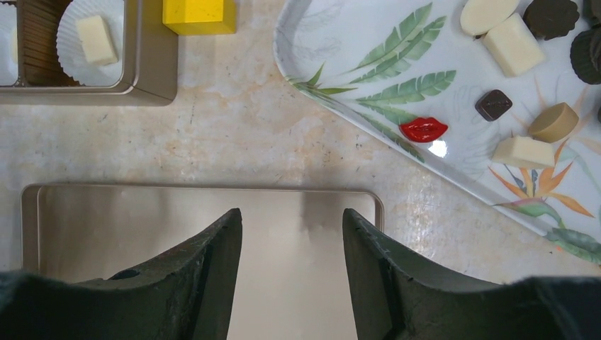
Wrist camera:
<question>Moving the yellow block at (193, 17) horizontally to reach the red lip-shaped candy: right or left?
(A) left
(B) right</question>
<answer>(B)</answer>
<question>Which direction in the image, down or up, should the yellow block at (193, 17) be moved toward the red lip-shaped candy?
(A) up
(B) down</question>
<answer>(B)</answer>
